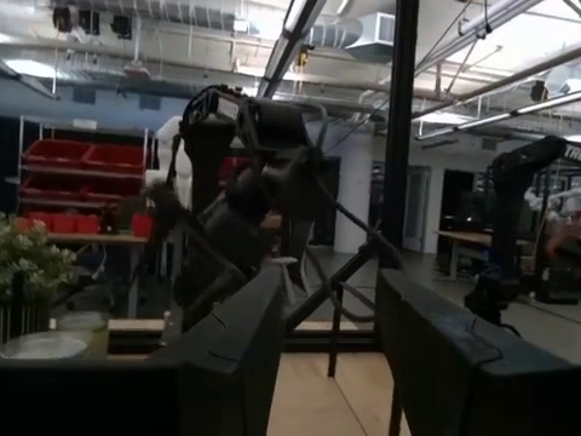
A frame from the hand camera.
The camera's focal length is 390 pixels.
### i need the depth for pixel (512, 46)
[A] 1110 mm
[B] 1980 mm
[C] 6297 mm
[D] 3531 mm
[D]

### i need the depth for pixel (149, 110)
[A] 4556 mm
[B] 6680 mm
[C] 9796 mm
[A]

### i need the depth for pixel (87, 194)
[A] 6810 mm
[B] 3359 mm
[B]

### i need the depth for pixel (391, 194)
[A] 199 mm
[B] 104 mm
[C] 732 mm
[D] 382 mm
[C]

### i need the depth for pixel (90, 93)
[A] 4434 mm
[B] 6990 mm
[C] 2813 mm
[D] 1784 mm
[A]

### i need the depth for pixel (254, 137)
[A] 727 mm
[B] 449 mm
[B]

